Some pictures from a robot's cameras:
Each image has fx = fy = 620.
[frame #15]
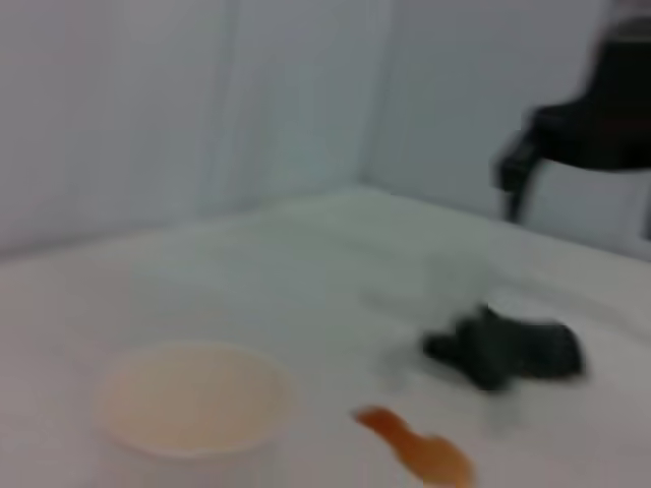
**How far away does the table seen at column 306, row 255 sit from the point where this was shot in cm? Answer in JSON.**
{"result_cm": 63.3}

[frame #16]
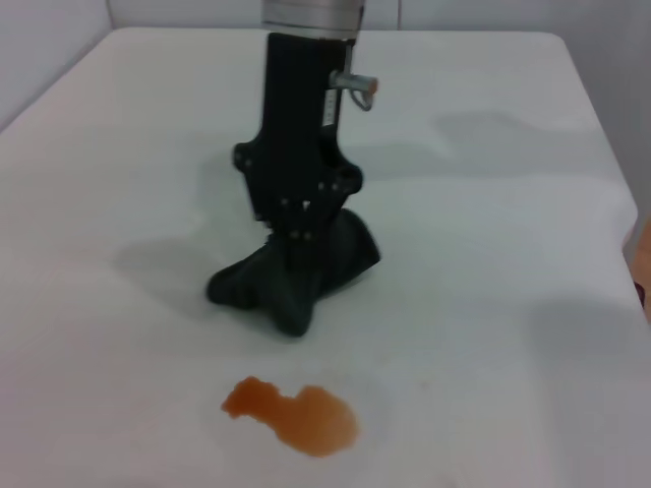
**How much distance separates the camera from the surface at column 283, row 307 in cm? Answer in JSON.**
{"result_cm": 39.0}

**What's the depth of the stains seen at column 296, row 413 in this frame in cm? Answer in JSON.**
{"result_cm": 35.9}

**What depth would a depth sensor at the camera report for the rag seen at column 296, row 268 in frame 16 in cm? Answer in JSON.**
{"result_cm": 39.9}

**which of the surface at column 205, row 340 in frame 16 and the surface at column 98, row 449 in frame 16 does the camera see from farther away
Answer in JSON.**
{"result": "surface at column 205, row 340 in frame 16"}

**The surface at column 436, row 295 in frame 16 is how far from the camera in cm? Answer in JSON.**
{"result_cm": 43.4}

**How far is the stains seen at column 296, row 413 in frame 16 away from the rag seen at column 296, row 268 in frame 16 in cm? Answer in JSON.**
{"result_cm": 9.1}

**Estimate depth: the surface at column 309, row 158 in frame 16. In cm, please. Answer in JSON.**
{"result_cm": 36.4}

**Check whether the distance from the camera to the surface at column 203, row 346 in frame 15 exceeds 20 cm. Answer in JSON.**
{"result": true}

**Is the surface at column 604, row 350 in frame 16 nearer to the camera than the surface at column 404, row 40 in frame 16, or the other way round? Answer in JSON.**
{"result": "surface at column 604, row 350 in frame 16"}

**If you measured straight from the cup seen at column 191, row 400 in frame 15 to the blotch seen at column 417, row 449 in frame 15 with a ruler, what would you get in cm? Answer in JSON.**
{"result_cm": 13.2}

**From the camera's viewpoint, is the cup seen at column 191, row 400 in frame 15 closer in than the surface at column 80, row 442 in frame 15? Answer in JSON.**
{"result": false}

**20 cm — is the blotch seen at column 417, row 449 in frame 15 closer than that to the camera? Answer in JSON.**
{"result": false}

